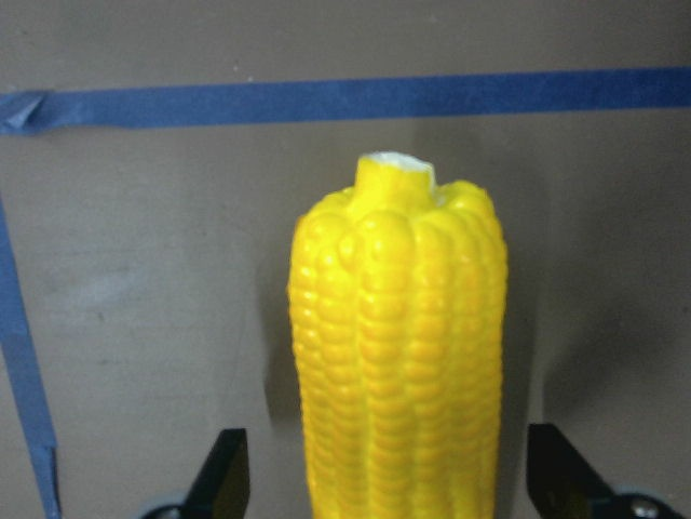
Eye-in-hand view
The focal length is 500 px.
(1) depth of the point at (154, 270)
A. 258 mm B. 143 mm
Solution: B. 143 mm
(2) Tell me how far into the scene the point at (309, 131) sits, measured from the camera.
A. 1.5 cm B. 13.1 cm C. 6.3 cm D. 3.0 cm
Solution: B. 13.1 cm
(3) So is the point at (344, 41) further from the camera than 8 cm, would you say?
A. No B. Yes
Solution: B. Yes
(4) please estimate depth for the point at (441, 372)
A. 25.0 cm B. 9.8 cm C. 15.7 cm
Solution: B. 9.8 cm
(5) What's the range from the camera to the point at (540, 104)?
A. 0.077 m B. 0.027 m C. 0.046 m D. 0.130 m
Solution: D. 0.130 m
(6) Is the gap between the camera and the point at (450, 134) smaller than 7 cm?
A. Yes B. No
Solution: B. No
